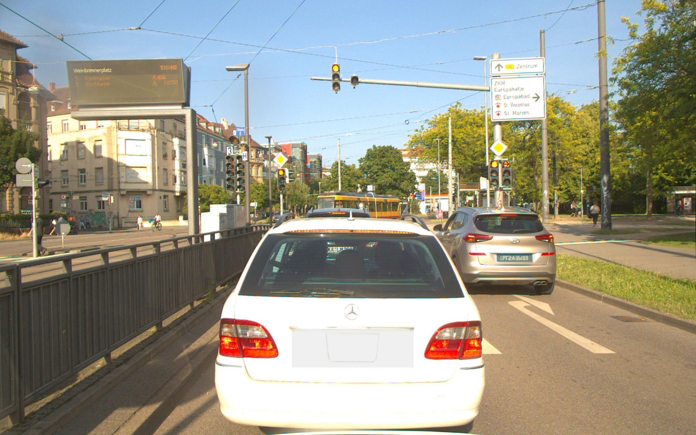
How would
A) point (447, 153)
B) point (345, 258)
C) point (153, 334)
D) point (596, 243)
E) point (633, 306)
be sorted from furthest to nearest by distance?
point (447, 153), point (596, 243), point (633, 306), point (153, 334), point (345, 258)

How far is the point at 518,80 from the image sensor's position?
62.5ft

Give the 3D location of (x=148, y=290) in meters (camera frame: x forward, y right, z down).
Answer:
(6.06, -2.12, 0.76)

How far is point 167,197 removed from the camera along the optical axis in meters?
79.3

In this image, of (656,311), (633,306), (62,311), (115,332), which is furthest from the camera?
(633,306)

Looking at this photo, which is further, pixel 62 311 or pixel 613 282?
pixel 613 282

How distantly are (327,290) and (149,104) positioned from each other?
242 inches

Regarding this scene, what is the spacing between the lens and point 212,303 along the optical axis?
8.49 m

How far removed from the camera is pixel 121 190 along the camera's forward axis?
7274 centimetres

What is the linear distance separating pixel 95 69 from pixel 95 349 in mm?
4956

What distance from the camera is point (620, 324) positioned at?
824 cm

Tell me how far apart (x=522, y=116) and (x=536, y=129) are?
3303 centimetres

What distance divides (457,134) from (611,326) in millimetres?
61207

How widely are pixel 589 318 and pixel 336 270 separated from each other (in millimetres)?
6550

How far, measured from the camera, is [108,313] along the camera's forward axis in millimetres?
4989

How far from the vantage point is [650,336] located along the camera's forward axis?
24.4ft

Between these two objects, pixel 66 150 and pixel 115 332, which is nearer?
pixel 115 332

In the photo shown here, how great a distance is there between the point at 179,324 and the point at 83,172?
76741mm

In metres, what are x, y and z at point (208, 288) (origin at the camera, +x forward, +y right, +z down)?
(8.79, -2.17, 1.06)

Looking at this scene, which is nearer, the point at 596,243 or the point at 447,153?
the point at 596,243

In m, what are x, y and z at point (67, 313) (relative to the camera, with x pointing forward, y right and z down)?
(4.21, -2.06, 0.68)

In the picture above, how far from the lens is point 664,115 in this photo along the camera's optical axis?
2544 centimetres

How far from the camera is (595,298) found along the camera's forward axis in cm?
1075
